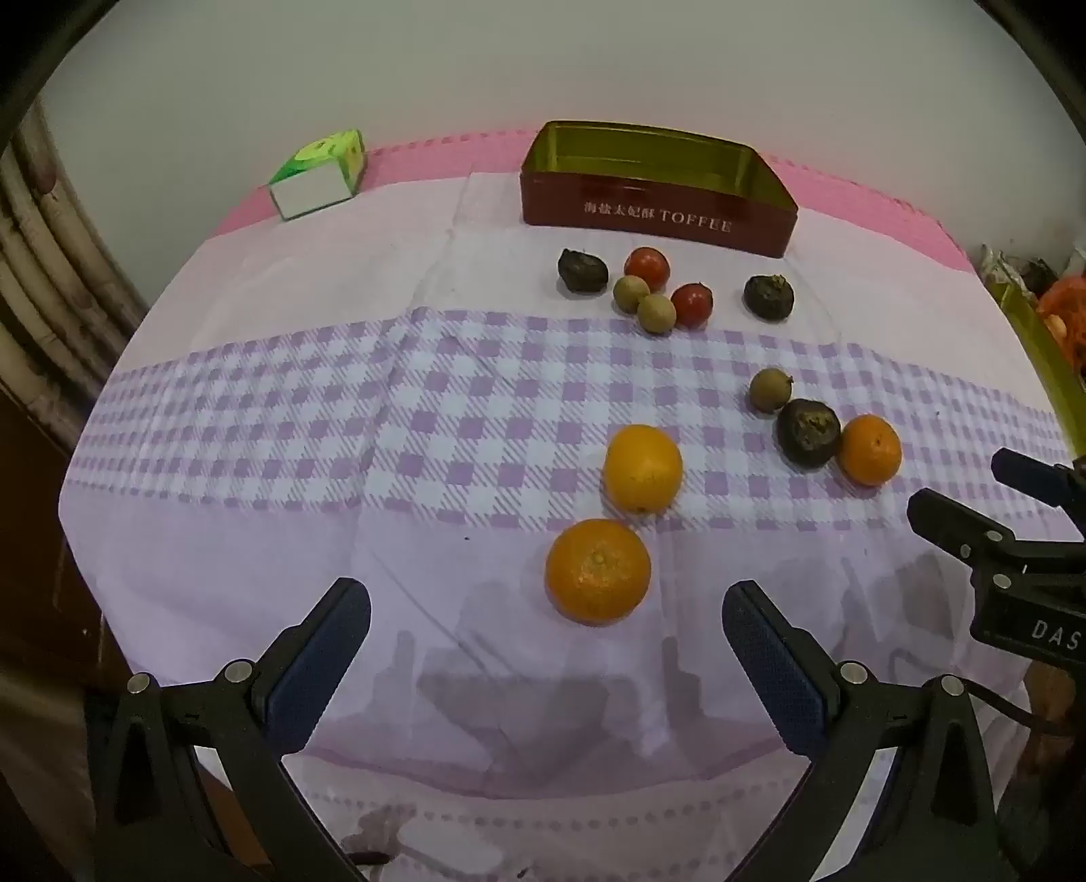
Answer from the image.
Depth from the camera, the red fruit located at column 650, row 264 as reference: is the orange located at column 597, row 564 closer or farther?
closer
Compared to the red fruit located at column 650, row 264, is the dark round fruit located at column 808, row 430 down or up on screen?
down
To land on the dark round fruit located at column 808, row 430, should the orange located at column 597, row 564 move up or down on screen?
up
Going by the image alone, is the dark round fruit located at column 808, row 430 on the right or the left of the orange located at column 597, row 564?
right
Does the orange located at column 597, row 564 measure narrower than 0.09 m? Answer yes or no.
yes
